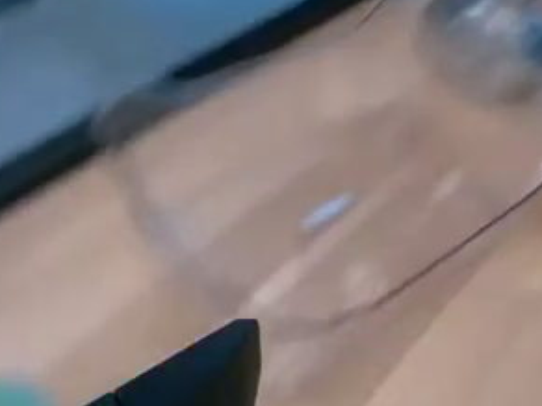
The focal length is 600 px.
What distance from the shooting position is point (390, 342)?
358 millimetres

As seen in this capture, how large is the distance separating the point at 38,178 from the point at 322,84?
22.6cm

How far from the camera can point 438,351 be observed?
356 millimetres

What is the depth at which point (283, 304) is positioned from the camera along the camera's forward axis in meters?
0.37

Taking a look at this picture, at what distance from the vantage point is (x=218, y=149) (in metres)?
0.44

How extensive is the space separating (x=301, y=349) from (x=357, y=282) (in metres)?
0.06

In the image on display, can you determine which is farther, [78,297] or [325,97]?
[325,97]

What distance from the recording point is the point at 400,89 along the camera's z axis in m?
0.51

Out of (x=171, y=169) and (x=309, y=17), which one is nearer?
(x=171, y=169)

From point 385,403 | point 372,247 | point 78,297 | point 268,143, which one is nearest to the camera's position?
point 385,403

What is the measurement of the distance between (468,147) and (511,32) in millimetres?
112

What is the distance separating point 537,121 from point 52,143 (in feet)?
1.25

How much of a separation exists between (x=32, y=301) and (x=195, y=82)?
0.647ft

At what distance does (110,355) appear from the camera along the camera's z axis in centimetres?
34.1

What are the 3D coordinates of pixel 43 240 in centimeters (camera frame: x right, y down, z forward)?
(-13.6, 2.3, 38.5)

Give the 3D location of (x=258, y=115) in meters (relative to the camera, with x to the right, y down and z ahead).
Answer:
(-0.007, -0.066, 0.469)

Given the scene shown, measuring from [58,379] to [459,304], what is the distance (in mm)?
242

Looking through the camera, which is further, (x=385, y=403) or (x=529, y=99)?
(x=529, y=99)

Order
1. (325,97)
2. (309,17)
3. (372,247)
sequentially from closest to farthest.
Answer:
(372,247), (325,97), (309,17)

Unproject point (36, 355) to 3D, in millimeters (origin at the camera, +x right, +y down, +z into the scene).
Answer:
(-126, 83, 339)

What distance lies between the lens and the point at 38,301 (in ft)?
1.18

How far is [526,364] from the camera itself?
1.164 ft

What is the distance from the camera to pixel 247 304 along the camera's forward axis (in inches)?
14.46
